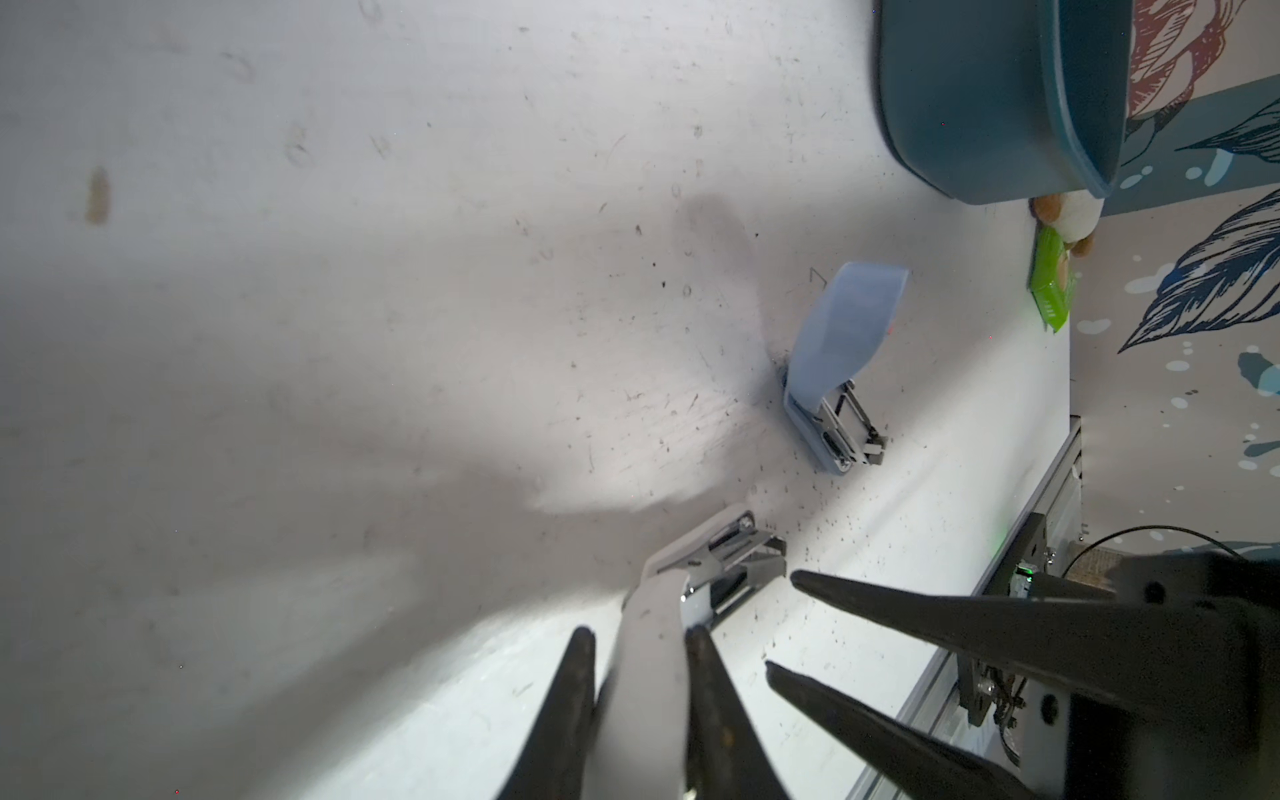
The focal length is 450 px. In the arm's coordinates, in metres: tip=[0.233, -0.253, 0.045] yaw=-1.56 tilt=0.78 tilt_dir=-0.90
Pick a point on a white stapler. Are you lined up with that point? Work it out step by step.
White stapler: at (654, 692)
Going straight down, the gripper lands at: (554, 591)
Error right in the image ≈ -0.012 m (as if seen from straight overhead; perspective puts the point's pixel right of the landing spot)
Error up in the image ≈ 0.007 m (as if seen from straight overhead; perspective puts the point's pixel below the landing spot)
Image right, in the arm's axes = (cos(yaw), sin(yaw)) = (cos(-1.56), sin(-1.56)) = (0.011, -1.000)
Image up, in the arm's axes = (-sin(yaw), cos(yaw)) = (1.000, 0.011)
Move = error right × image right + error up × image up = -0.012 × (0.011, -1.000) + 0.007 × (1.000, 0.011) = (0.007, 0.012) m
Goal = tip + move = (0.233, -0.253) + (0.007, 0.012) = (0.240, -0.241) m
Distance to move = √(0.007² + 0.012²) = 0.014 m
Lined up (within 0.02 m)? 0.014 < 0.02, so yes
